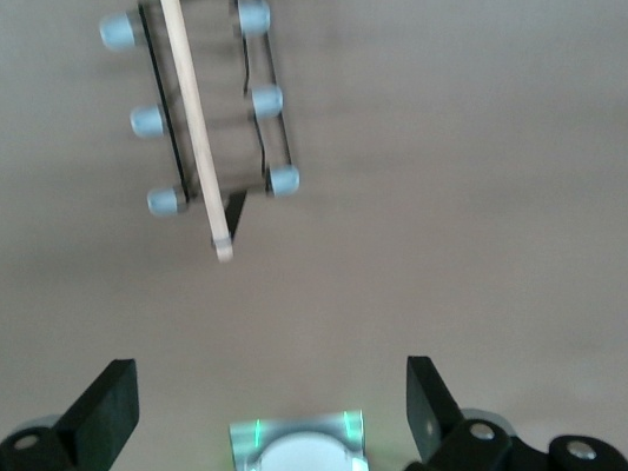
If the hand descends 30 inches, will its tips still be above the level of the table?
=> no
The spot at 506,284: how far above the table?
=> about 0.0 inches
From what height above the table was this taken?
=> about 21.0 inches
